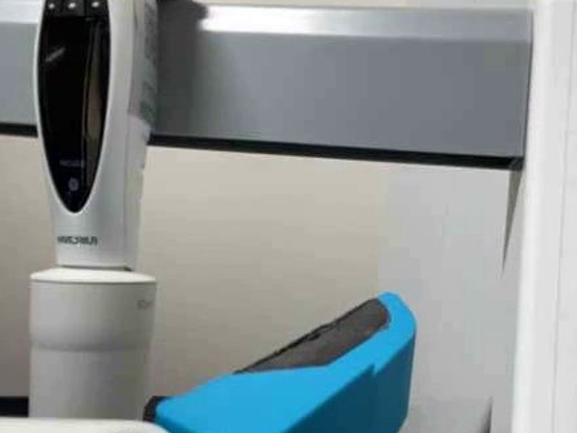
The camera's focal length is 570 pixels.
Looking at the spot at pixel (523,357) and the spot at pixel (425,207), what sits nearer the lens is the spot at pixel (523,357).
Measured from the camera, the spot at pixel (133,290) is 17.7 cm away.
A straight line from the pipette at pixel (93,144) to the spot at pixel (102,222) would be 2.5 cm long.
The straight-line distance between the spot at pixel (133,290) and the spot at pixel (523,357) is 11.7 cm.
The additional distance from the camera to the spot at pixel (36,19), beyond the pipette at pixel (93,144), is 3.2 cm.
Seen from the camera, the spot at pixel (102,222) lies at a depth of 18.4 cm.
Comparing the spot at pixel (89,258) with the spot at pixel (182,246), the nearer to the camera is the spot at pixel (89,258).
